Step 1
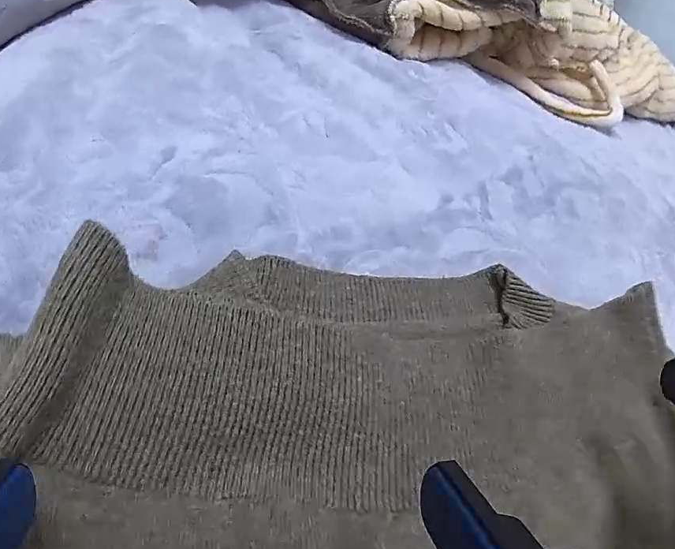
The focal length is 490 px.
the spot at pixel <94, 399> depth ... 5.5 in
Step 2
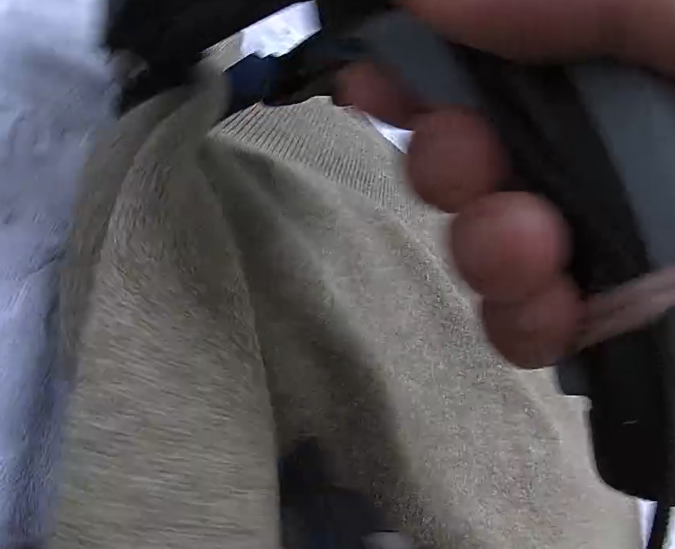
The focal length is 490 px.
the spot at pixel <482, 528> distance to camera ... 6.8 in
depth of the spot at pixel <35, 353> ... 4.0 in
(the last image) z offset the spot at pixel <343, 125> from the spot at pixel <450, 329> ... 3.2 in
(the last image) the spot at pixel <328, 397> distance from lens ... 5.8 in
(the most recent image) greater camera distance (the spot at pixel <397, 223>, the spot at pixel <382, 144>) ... The spot at pixel <382, 144>
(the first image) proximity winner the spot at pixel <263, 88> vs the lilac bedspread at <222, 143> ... The lilac bedspread at <222, 143>
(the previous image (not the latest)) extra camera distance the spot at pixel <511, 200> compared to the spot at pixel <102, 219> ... 4.0 in
